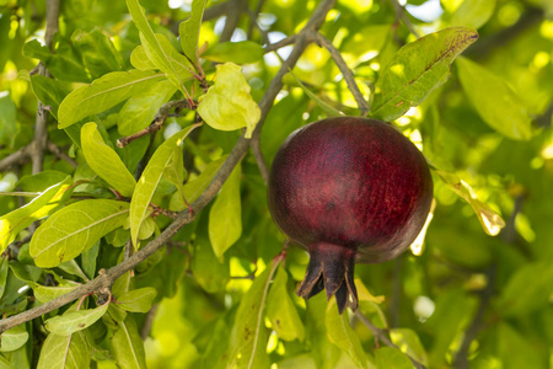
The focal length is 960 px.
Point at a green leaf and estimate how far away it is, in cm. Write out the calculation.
Position in the image: (152, 180)
Edge pixels: (130, 238), (192, 124)
Size in pixels = √((192 − 130)² + (238 − 124)²) = 130 px
Actual size ≈ 6.0 cm
Depth = focal length × actual size / size in pixels = 960 × 6.0 / 130 = 44.3 cm
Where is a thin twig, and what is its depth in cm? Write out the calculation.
Position in the image: (345, 73)
Edge pixels: (320, 33), (368, 112)
Size in pixels = √((368 − 320)² + (112 − 33)²) = 92 px
Actual size ≈ 4.8 cm
Depth = focal length × actual size / size in pixels = 960 × 4.8 / 92 = 50.1 cm
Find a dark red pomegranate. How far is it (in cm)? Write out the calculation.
Position in the image: (349, 198)
Edge pixels: (327, 297), (366, 119)
Size in pixels = √((366 − 327)² + (297 − 119)²) = 182 px
Actual size ≈ 8.6 cm
Depth = focal length × actual size / size in pixels = 960 × 8.6 / 182 = 45.4 cm
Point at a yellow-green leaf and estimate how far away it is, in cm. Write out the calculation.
Position in the image: (75, 230)
Edge pixels: (31, 255), (127, 203)
Size in pixels = √((127 − 31)² + (255 − 203)²) = 109 px
Actual size ≈ 5.1 cm
Depth = focal length × actual size / size in pixels = 960 × 5.1 / 109 = 44.9 cm
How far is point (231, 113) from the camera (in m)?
0.418
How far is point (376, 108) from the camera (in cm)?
48.5
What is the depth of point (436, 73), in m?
0.466
